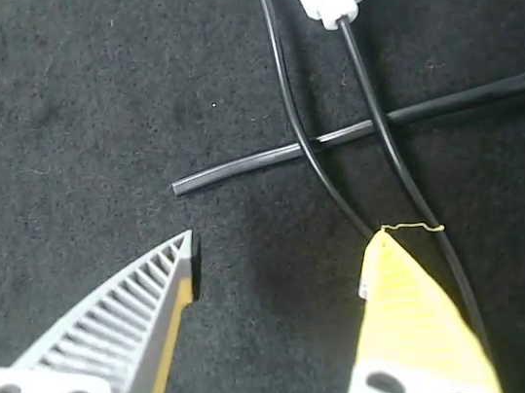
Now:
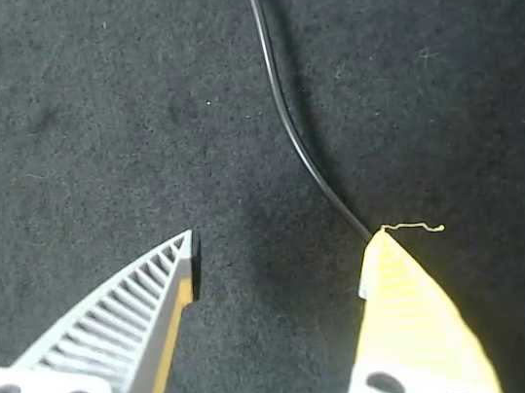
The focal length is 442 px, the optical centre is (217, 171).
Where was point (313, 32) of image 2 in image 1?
[320, 38]
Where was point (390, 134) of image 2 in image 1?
[393, 142]
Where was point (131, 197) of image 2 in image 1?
[132, 196]
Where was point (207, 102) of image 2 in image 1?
[213, 104]
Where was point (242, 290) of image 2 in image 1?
[241, 292]
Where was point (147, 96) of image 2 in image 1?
[152, 96]
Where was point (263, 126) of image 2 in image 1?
[268, 130]
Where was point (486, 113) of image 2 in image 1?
[489, 125]
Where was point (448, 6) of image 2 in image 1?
[455, 18]
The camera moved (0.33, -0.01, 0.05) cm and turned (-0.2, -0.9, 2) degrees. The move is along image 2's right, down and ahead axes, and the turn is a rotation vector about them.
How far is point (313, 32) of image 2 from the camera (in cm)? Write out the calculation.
Match in image 1: (320, 38)
Lens distortion: small
Without the rotation = (320, 38) rotated by (0.2, 0.9, -2) degrees = (323, 32)
Parallax in x = 323 - 313 = 10 px
Pixels from centre = 323 - 217 = 106 px
Depth = (focal length * move right - pixels from centre * move ahead) / parallax = (442 * 0.33 - 106 * 0.05) / 10 = (145.86 - 5.3) / 10 = 140.56 / 10 = 14.1 cm
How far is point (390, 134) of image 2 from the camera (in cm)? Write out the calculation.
Match in image 1: (393, 142)
Lens distortion: small
Without the rotation = (393, 142) rotated by (0.2, 0.9, -2) degrees = (400, 134)
Parallax in x = 400 - 390 = 10 px
Pixels from centre = 400 - 217 = 183 px
Depth = (focal length * move right - pixels from centre * move ahead) / parallax = (442 * 0.33 - 183 * 0.05) / 10 = (145.86 - 9.15) / 10 = 136.71 / 10 = 13.7 cm
